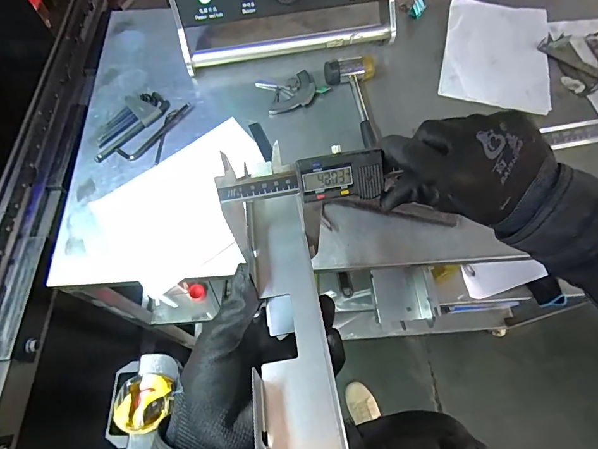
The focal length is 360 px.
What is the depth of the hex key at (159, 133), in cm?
69.0
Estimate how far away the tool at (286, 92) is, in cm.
71.9
